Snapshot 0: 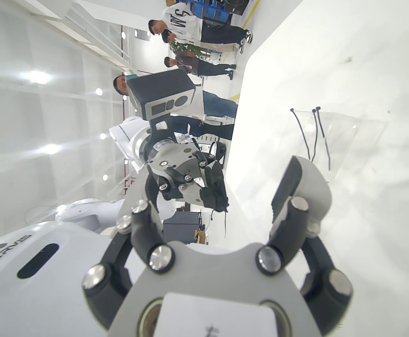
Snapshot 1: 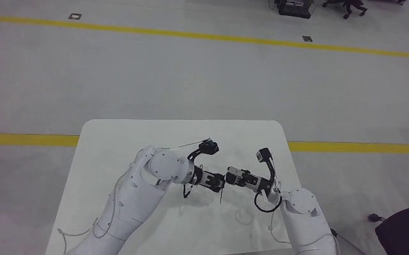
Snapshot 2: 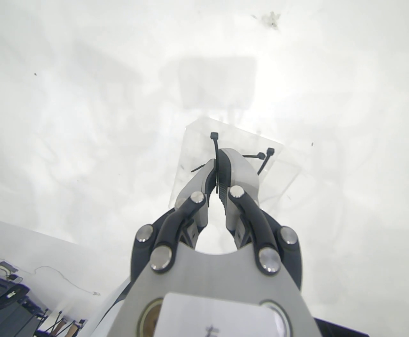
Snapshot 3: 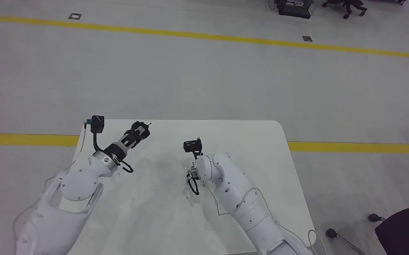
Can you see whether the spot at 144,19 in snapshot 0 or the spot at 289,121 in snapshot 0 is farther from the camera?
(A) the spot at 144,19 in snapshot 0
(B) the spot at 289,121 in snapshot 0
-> A
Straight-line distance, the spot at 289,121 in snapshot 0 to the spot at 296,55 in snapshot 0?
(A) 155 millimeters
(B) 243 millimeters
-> A
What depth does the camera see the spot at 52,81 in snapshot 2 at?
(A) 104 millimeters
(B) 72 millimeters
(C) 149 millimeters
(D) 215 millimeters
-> C
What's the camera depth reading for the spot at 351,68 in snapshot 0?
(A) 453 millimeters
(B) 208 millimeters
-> B
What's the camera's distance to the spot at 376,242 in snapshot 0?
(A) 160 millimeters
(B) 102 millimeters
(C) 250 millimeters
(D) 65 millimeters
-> A
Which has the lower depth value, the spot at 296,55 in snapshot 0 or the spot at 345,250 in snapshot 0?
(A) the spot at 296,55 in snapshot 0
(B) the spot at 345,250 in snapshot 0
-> B
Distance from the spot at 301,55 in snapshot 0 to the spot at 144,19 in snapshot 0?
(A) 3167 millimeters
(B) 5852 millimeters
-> B
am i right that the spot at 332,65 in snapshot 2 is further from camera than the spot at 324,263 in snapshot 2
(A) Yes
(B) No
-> B
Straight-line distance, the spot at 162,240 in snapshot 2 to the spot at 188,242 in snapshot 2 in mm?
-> 13 millimeters
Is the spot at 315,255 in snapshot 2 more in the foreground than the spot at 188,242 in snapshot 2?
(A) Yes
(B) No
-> B
